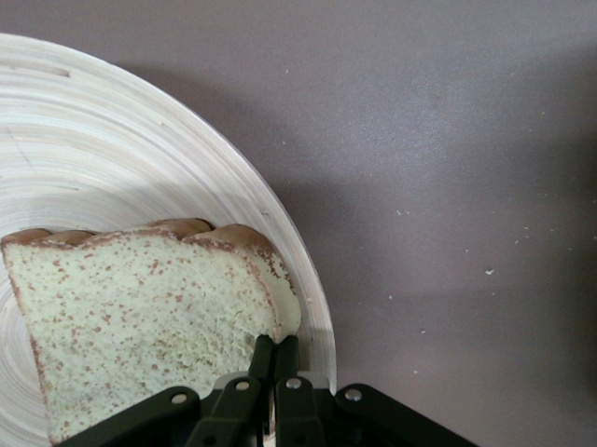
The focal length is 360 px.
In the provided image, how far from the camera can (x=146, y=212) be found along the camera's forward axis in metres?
0.178

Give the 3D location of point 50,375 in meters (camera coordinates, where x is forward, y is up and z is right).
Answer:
(0.177, -0.075, -0.124)

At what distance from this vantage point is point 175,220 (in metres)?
0.168

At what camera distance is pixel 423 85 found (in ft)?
0.602

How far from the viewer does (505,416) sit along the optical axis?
0.206 m

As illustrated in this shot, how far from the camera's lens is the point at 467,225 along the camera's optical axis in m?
0.192

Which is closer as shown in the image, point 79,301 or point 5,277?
point 79,301

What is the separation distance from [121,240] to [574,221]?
0.225 m

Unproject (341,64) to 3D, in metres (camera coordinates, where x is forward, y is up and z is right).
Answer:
(0.185, 0.082, 0.021)

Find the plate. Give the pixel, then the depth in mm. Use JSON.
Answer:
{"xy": [141, 158], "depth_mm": 166}

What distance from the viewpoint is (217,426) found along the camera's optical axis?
90mm

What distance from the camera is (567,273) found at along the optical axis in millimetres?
192

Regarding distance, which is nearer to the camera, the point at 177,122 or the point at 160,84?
the point at 177,122

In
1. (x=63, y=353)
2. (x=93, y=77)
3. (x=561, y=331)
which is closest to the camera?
(x=93, y=77)

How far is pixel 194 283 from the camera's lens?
15.3cm

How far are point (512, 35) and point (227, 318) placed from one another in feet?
0.633

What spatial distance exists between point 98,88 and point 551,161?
8.67 inches

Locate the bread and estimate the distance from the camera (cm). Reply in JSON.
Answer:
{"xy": [141, 308], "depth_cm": 16.2}

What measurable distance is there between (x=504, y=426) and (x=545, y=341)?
0.056 metres
